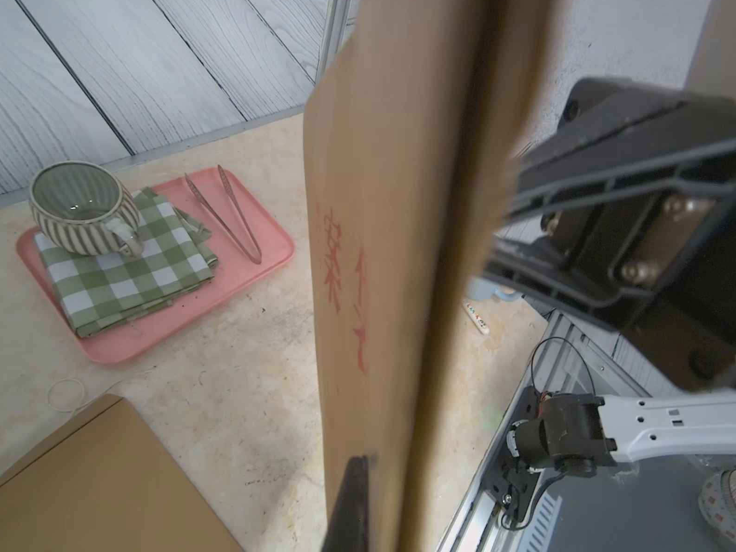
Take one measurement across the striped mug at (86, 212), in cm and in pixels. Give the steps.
Actual size ≈ 10.6 cm
Opposite edges: (85, 254), (88, 162)
Size in pixels = sqrt((88 - 85)^2 + (254 - 162)^2) = 92 px
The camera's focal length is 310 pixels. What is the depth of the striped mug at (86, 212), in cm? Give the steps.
Distance from the camera = focal length * actual size / size in pixels = 310 * 10.6 / 92 = 35.7 cm
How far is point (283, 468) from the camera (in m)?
0.375
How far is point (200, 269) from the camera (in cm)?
44.3
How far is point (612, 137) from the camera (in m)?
0.086
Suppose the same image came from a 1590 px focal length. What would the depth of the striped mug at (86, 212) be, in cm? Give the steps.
Distance from the camera = focal length * actual size / size in pixels = 1590 * 10.6 / 92 = 183.2 cm
